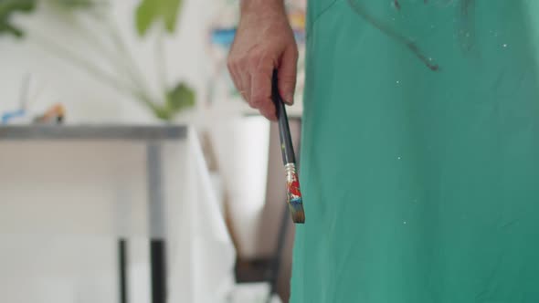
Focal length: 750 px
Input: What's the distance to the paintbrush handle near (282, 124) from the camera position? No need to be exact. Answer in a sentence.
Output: Seen from the camera, the paintbrush handle near (282, 124) lies at a depth of 37 inches.
